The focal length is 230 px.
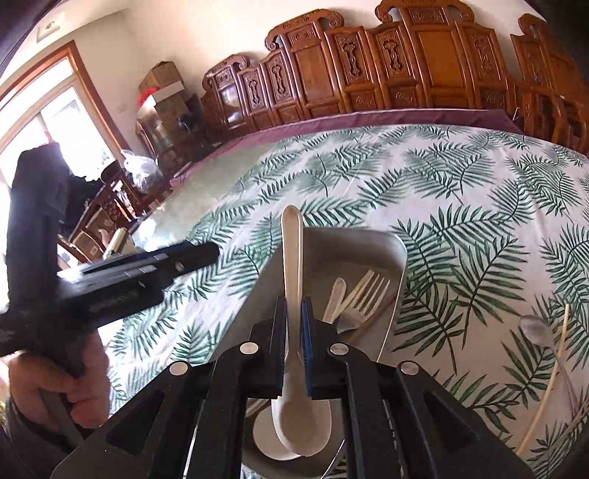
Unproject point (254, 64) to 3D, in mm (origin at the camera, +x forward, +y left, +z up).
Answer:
(1124, 257, 1223)

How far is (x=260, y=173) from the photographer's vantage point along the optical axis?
1.700 feet

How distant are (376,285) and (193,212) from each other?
1.547ft

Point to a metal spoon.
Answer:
[536, 328]

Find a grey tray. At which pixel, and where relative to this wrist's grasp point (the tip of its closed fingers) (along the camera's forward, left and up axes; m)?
(399,254), offset (0.048, -0.089, 0.031)

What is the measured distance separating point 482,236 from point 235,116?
5.637 ft

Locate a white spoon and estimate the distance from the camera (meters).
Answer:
(293, 265), 0.128 meters

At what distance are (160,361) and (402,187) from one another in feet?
1.365

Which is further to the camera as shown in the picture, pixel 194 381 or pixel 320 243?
pixel 320 243

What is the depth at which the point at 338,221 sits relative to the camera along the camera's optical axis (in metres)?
0.296

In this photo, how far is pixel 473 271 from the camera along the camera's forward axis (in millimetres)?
173

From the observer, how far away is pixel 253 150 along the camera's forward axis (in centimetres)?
68.5

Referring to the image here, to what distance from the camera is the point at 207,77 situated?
1319 millimetres

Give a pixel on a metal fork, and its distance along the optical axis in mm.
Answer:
[368,295], 203 mm

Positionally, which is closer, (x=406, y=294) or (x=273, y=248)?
(x=406, y=294)

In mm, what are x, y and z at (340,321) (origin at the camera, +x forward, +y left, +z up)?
(198, -44, -67)

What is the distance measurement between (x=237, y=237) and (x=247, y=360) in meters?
0.305

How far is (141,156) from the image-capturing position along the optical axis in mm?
1576

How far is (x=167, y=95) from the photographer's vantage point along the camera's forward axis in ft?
4.321

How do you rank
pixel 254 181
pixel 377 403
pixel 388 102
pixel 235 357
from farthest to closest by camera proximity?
pixel 388 102 > pixel 254 181 > pixel 235 357 > pixel 377 403

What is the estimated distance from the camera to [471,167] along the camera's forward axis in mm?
268
